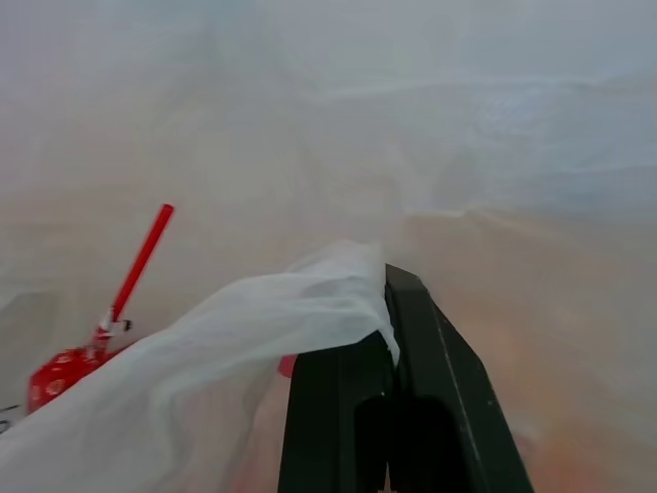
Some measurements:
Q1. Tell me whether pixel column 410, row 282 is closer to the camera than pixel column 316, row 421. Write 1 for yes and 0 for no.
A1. 0

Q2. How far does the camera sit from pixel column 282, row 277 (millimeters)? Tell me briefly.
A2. Maybe 79 mm.

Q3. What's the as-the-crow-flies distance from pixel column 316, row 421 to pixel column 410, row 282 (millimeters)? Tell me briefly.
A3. Around 32 mm.

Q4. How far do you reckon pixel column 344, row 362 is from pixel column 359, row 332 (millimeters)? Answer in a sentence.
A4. It comes to 6 mm.

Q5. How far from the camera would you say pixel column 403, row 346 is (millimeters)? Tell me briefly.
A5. Close to 65 mm.

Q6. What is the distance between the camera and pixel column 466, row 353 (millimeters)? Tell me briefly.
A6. Somewhere near 66 mm.

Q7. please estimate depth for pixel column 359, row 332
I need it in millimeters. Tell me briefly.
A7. Roughly 67 mm.

